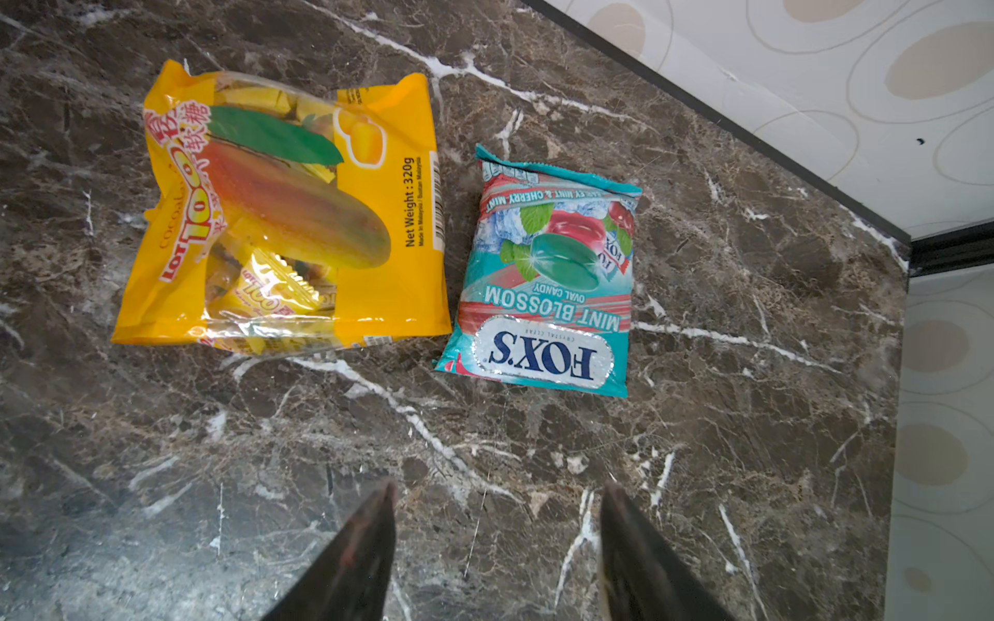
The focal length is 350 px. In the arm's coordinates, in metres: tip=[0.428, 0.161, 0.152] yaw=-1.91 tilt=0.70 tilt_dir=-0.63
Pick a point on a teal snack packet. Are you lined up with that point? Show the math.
Teal snack packet: at (543, 320)
Spot straight below the gripper: (443, 433)
Offset right in the picture ≈ 0.058 m
Offset up in the picture ≈ 0.067 m
Picture right, in the arm's axes = (cos(yaw), sin(yaw)) = (cos(-1.91), sin(-1.91)) = (-0.333, -0.943)
Picture up, in the arm's axes = (-sin(yaw), cos(yaw)) = (0.943, -0.333)
Move = offset right × picture right + offset up × picture up = 0.058 × (-0.333, -0.943) + 0.067 × (0.943, -0.333) = (0.044, -0.077) m
Goal = tip + move = (0.428, 0.161) + (0.044, -0.077) = (0.472, 0.084) m
Length of the move = √(0.044² + (-0.077)²) = 0.089 m
Lined up (within 0.02 m)? 0.089 ≥ 0.02, so no
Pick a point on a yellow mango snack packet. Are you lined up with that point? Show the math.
Yellow mango snack packet: at (291, 251)
Spot straight below the gripper: (443, 433)
Offset right in the picture ≈ -0.077 m
Offset up in the picture ≈ 0.085 m
Picture right, in the arm's axes = (cos(yaw), sin(yaw)) = (cos(-1.91), sin(-1.91)) = (-0.333, -0.943)
Picture up, in the arm's axes = (-sin(yaw), cos(yaw)) = (0.943, -0.333)
Move = offset right × picture right + offset up × picture up = -0.077 × (-0.333, -0.943) + 0.085 × (0.943, -0.333) = (0.106, 0.044) m
Goal = tip + move = (0.428, 0.161) + (0.106, 0.044) = (0.534, 0.205) m
Length of the move = √(0.106² + 0.044²) = 0.115 m
Lined up (within 0.02 m)? 0.115 ≥ 0.02, so no
